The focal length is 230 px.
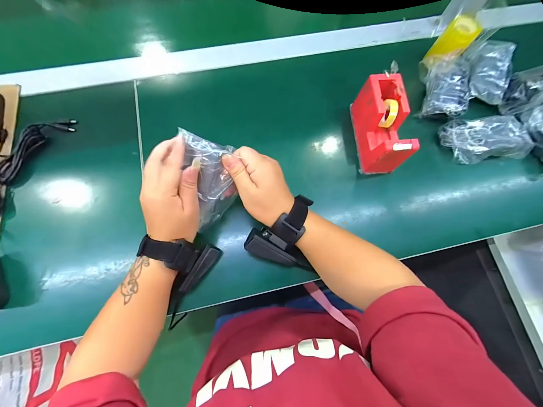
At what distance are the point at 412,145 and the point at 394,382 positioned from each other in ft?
0.904

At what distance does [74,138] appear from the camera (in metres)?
0.388

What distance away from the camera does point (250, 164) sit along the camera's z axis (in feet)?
0.854

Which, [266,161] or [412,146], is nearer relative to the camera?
[266,161]

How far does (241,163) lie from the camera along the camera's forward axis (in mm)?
262

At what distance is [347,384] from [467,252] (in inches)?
19.16

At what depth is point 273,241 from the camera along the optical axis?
0.299m

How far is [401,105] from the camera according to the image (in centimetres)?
33.6

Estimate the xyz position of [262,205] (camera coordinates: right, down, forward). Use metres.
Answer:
(-0.011, 0.003, 0.265)

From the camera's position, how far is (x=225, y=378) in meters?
0.257

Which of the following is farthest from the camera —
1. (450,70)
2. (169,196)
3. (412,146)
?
(450,70)

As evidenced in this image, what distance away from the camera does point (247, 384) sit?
25.1cm

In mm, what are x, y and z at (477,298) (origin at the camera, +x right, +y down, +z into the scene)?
(444, 206, 503)

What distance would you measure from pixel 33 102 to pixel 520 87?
818 mm

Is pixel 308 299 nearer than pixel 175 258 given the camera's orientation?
No

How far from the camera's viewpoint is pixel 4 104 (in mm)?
383

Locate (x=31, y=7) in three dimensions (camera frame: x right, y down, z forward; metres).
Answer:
(-0.648, -0.530, 0.623)

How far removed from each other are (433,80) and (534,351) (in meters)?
0.500

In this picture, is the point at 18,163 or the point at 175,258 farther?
the point at 18,163

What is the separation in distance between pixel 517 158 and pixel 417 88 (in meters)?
0.209

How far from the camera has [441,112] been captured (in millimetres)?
395

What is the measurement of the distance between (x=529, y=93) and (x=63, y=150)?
0.773m

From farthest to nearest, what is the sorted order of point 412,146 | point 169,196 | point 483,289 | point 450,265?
point 450,265, point 483,289, point 412,146, point 169,196
